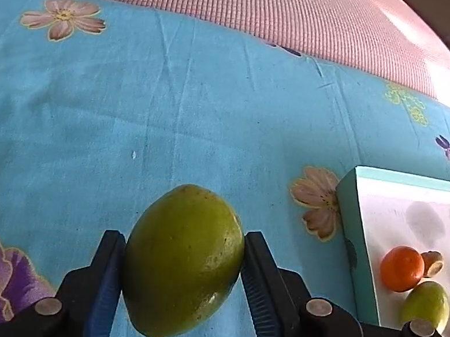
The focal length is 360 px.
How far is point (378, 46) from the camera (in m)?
0.488
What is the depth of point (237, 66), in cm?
35.1
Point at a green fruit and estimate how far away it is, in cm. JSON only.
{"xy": [183, 257], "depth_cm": 9.9}
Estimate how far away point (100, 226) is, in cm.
21.6
